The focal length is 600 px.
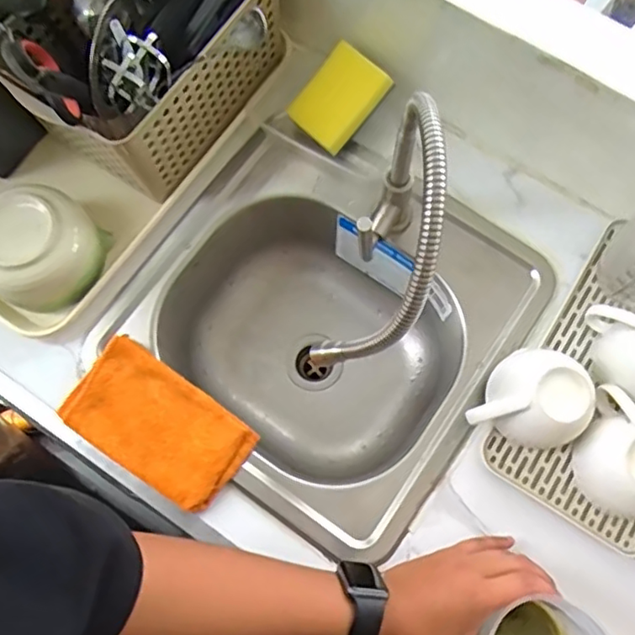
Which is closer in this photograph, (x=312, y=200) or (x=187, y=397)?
(x=187, y=397)

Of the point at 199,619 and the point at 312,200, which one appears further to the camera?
the point at 312,200

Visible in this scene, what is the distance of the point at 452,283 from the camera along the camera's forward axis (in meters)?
0.65

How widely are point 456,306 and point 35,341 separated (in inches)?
16.75

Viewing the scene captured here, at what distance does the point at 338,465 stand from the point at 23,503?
40.1cm

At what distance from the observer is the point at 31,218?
0.56m

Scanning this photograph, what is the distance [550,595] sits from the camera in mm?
446

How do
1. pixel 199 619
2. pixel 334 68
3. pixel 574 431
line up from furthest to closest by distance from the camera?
1. pixel 334 68
2. pixel 574 431
3. pixel 199 619

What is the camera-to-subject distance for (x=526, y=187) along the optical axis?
646 mm

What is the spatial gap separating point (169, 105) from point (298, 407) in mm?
369

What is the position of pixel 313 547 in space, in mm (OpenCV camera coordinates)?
(-4, 217, 563)

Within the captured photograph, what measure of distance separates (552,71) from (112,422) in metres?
0.52

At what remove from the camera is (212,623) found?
40.0 cm

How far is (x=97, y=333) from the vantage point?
2.031ft

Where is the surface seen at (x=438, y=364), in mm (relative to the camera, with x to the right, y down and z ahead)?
(139, 54, 684)

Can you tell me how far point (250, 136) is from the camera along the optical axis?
0.67 meters

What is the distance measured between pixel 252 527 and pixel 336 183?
1.231ft

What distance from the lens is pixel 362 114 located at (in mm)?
633

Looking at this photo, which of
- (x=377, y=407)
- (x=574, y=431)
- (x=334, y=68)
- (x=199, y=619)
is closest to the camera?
(x=199, y=619)

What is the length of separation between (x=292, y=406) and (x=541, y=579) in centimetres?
35.2

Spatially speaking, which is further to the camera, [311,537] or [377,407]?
[377,407]

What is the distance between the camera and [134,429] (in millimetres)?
577

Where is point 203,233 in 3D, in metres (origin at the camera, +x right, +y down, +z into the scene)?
(-0.122, -0.090, 0.648)
